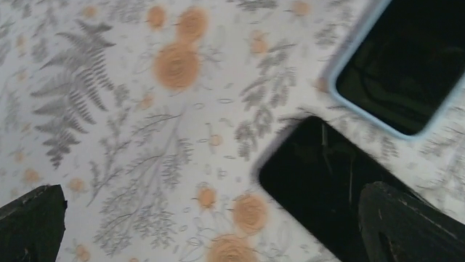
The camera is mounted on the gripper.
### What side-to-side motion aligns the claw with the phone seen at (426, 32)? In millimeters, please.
158 right

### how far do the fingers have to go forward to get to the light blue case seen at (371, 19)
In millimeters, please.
173

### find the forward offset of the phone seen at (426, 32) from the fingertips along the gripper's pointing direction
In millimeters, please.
153

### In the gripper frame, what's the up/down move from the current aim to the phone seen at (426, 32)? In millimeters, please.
12 up

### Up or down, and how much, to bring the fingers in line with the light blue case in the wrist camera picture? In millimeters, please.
17 up

